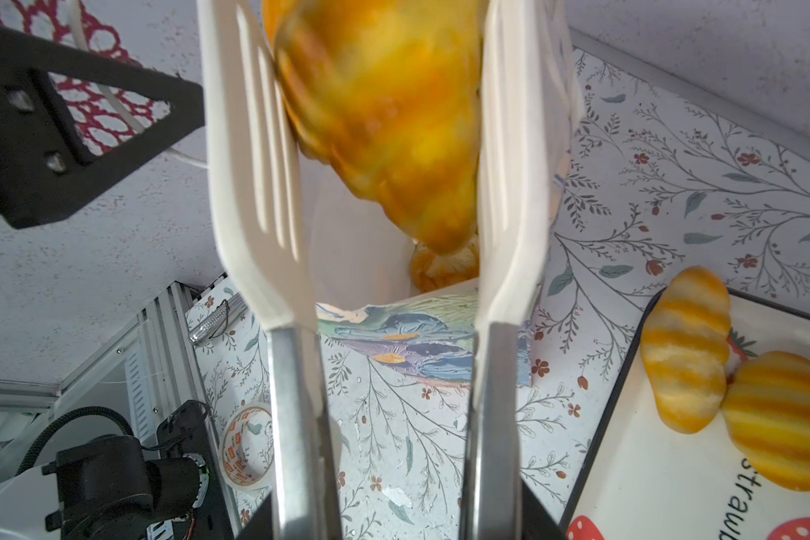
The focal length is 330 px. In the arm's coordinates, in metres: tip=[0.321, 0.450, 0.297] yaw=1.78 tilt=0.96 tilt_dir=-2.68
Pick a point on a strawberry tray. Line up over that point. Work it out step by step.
Strawberry tray: pixel (671, 479)
Spot straight below the gripper: (398, 469)
Gap right in the image ≈ 0.146 m
Gap up in the image ≈ -0.017 m
Image right, in the arm's axes = (cos(yaw), sin(yaw)) = (cos(1.78), sin(1.78)) = (-0.208, 0.978)
Image up, in the arm's axes = (-sin(yaw), cos(yaw)) = (-0.978, -0.208)
Move = gap right × image right + gap up × image up = 0.146 × (-0.208, 0.978) + (-0.017) × (-0.978, -0.208) = (-0.014, 0.146) m
New position = tip + move = (0.321, 0.450) + (-0.014, 0.146) = (0.307, 0.596) m
Distance to move = √((-0.014)² + 0.146²) = 0.147 m
Lined up to begin with (within 0.02 m)? 0.147 ≥ 0.02, so no
